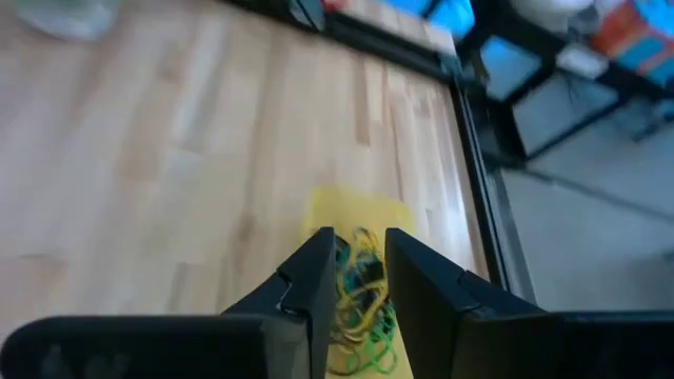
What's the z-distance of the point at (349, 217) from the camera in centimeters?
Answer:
39.7 centimeters
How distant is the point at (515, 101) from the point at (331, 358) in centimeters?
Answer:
200.3 centimeters
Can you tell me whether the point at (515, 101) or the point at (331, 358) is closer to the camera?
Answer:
The point at (331, 358)
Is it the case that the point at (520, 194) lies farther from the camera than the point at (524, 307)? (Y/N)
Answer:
Y
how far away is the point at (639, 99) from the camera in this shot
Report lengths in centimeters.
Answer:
133.3 centimeters
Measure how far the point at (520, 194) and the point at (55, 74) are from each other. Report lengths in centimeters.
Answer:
215.4 centimeters
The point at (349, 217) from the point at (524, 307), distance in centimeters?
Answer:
33.6 centimeters
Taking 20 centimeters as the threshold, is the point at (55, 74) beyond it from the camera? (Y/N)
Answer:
Y
